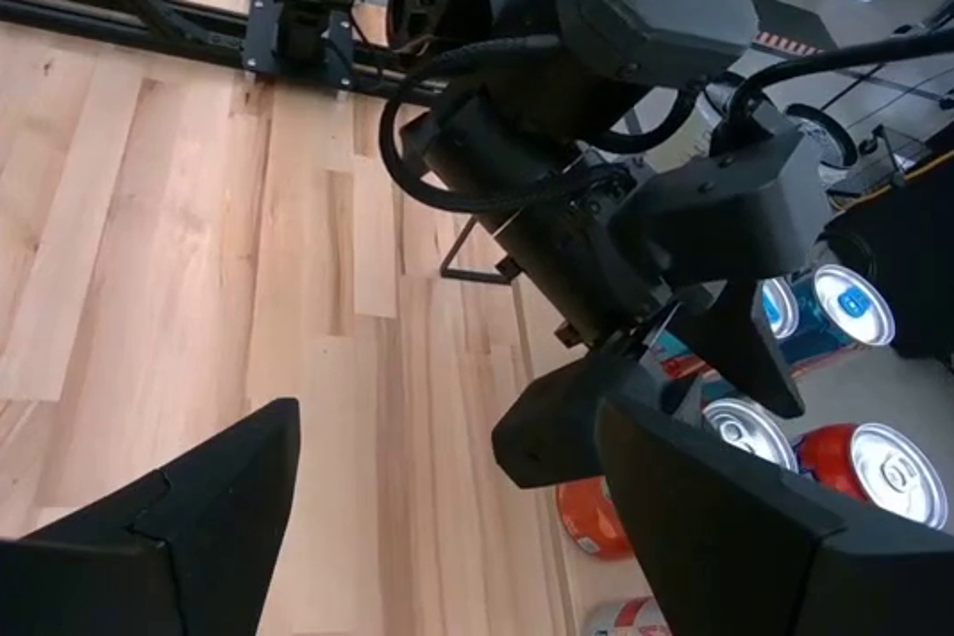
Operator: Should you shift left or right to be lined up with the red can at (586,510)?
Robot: Right
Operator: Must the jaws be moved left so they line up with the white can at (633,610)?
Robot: Nope
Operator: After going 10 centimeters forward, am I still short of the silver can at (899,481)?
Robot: Yep
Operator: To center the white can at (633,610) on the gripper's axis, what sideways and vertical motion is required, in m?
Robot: 0.109 meters to the right, 0.189 meters down
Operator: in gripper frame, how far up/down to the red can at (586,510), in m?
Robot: 0.166 meters down
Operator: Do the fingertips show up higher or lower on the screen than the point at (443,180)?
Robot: Lower
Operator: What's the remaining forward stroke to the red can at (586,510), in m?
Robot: 0.178 meters
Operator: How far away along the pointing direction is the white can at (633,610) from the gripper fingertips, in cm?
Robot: 12.9 centimeters
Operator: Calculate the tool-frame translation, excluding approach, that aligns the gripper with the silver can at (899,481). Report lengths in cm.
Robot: 23.6 centimeters to the right, 11.9 centimeters down
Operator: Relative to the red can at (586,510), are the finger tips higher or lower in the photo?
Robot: Higher
